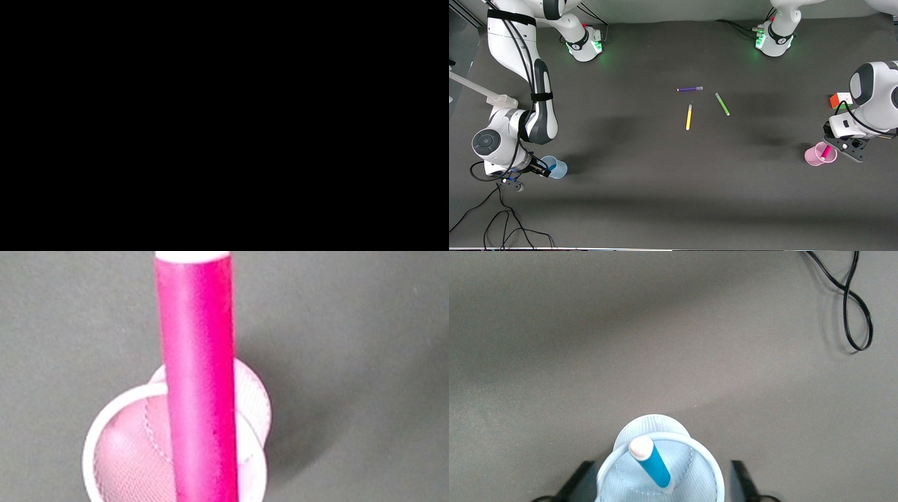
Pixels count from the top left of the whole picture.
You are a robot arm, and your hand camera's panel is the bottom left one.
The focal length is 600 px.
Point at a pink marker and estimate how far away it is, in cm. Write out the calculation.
Position in the image: (198, 422)
Opposite edges: (175, 476), (237, 474)
Apparent size = sqrt((237 - 175)^2 + (476 - 474)^2) = 62 px
Physical size ≈ 1.4 cm
Distance = focal length * physical size / apparent size = 600 * 1.4 / 62 = 13.5 cm
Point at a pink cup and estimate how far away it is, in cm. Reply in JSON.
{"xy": [127, 487], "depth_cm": 31.6}
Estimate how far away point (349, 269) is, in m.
0.351
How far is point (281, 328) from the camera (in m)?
0.363
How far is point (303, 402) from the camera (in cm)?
37.4
